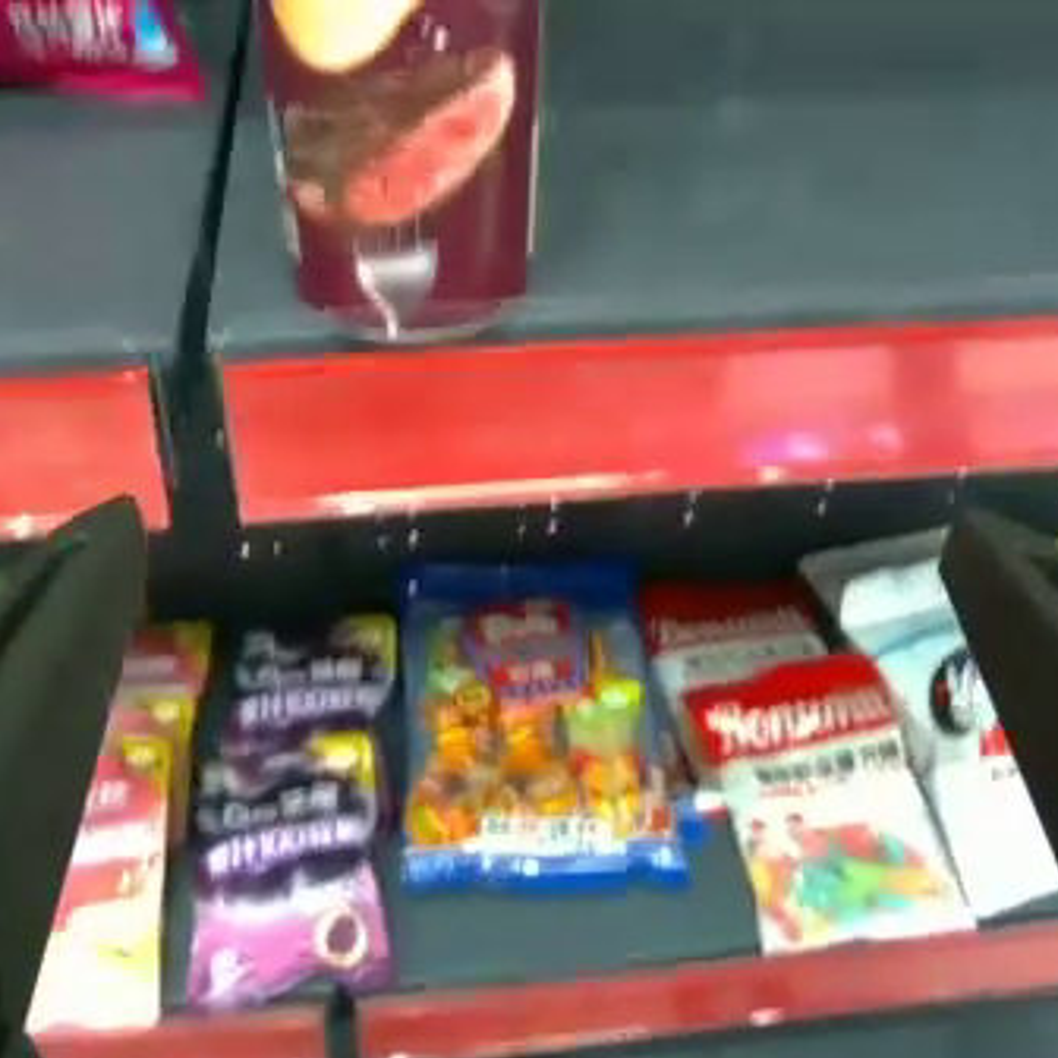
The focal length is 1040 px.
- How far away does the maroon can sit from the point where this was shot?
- 0.228 meters
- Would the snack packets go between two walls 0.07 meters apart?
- nope
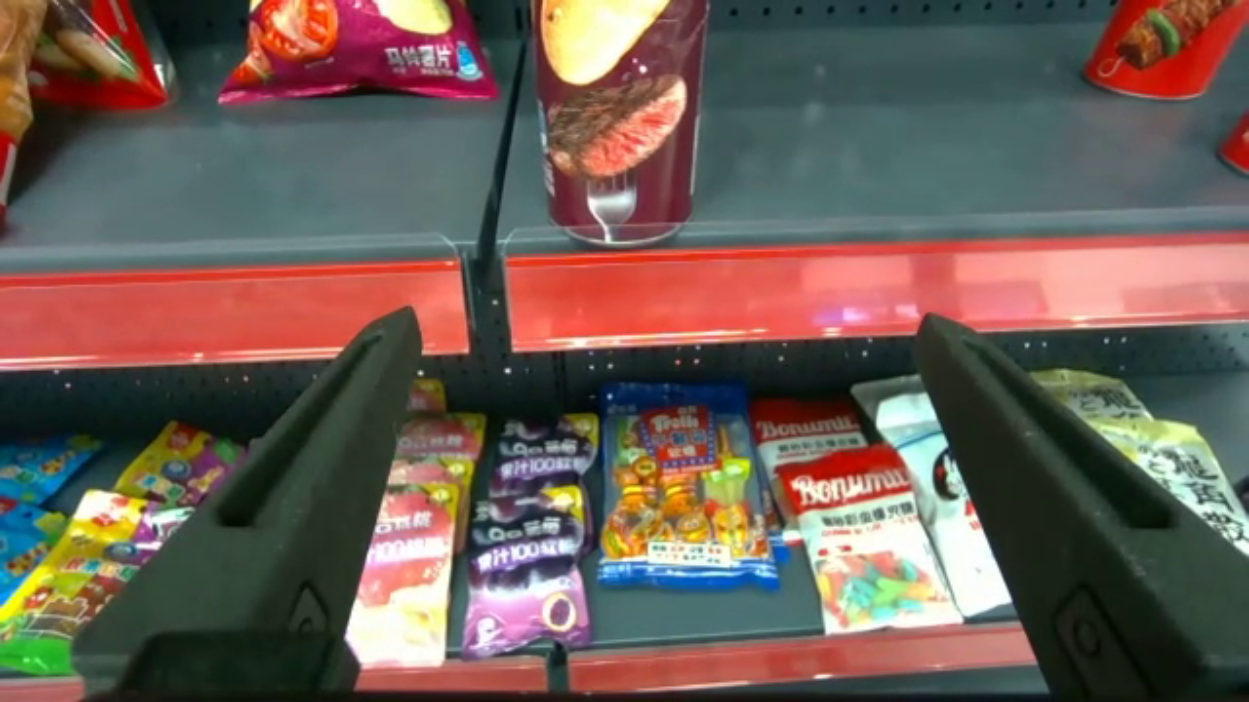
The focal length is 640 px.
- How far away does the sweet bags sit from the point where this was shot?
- 0.639 meters
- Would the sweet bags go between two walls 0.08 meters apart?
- nope
